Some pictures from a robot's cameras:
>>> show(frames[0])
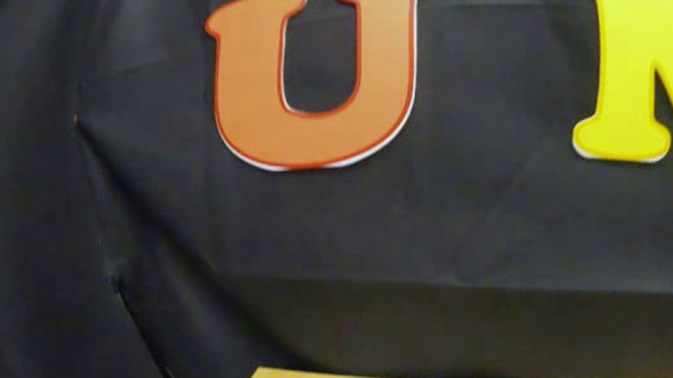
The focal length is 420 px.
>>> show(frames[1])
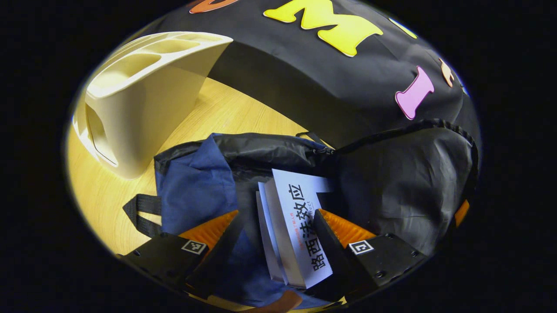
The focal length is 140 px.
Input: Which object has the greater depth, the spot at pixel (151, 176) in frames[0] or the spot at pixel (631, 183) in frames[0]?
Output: the spot at pixel (151, 176) in frames[0]
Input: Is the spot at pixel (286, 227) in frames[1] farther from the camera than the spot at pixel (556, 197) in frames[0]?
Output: no
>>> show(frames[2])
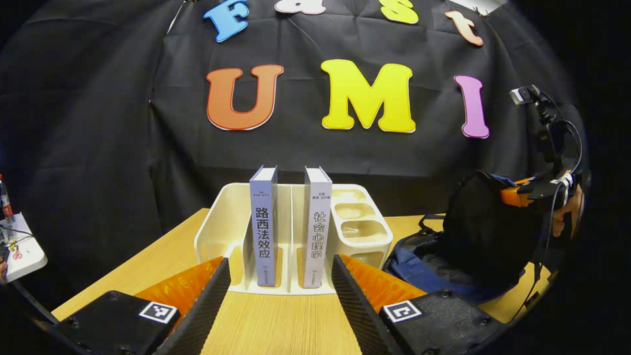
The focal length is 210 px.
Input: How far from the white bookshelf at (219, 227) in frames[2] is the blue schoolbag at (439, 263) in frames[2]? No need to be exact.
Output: 50 cm
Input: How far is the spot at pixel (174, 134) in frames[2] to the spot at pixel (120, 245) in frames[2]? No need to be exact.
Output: 55 cm
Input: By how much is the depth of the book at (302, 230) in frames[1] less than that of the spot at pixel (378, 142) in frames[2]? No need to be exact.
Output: 56 cm
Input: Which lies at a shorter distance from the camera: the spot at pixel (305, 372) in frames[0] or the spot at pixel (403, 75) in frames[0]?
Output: the spot at pixel (403, 75) in frames[0]
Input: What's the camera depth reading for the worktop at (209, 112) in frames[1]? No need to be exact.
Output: 27 cm
